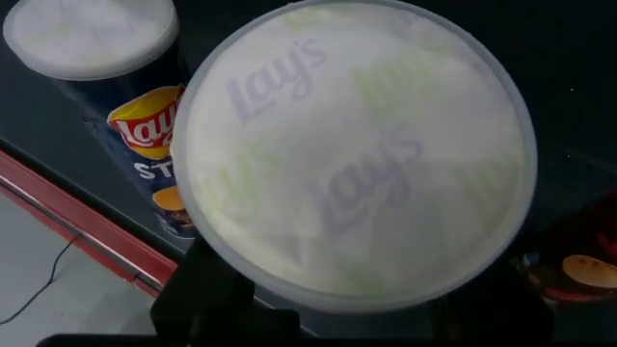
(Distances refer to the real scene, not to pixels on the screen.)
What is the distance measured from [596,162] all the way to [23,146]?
62.3 cm

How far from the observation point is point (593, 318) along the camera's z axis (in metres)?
0.287

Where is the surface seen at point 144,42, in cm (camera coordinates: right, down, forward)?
(-6.2, -5.1, 12.2)

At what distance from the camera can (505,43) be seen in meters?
0.302

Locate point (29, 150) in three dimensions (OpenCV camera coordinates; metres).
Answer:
(-0.295, -0.027, 0.339)

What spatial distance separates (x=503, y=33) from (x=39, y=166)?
1.588 ft

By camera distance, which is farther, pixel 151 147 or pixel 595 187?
pixel 595 187

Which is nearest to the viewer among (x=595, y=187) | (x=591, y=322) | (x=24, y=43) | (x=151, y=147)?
(x=24, y=43)

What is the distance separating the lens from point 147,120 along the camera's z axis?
0.158m

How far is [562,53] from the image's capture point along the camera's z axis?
0.287 meters

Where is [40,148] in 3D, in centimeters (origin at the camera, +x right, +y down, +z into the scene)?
(-28.5, -2.9, 34.1)

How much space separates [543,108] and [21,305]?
4.613 ft

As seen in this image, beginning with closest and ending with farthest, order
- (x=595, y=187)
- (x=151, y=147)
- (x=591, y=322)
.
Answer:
(x=151, y=147), (x=591, y=322), (x=595, y=187)

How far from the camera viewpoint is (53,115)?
1.205ft

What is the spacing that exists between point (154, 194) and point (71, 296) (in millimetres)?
1195

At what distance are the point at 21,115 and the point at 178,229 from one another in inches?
10.20

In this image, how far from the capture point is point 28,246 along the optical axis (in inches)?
41.46

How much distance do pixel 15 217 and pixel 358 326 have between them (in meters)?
1.309

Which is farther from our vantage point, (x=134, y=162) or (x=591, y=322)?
(x=591, y=322)

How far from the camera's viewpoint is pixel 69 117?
36.8cm

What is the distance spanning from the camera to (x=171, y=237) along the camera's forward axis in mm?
296

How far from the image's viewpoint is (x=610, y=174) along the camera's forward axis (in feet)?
1.132

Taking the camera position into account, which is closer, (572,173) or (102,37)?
(102,37)
